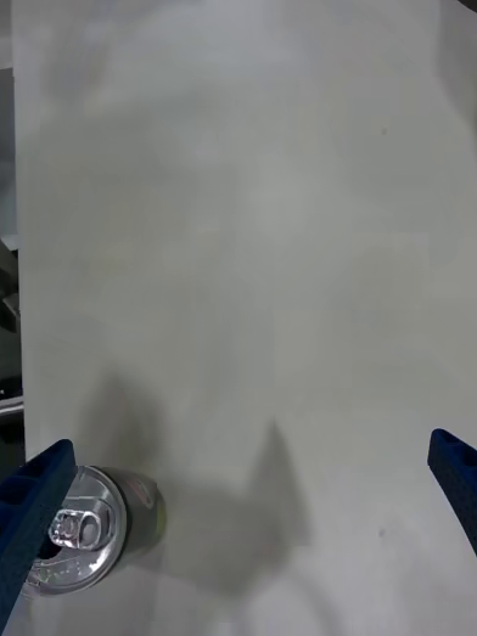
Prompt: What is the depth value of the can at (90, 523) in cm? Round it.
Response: 20

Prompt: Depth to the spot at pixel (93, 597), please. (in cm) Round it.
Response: 28

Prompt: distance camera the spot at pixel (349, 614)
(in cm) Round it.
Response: 28

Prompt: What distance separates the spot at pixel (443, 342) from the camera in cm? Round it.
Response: 33

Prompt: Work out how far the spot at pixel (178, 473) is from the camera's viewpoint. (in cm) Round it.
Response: 31

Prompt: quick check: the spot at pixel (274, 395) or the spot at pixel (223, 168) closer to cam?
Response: spot at pixel (274, 395)

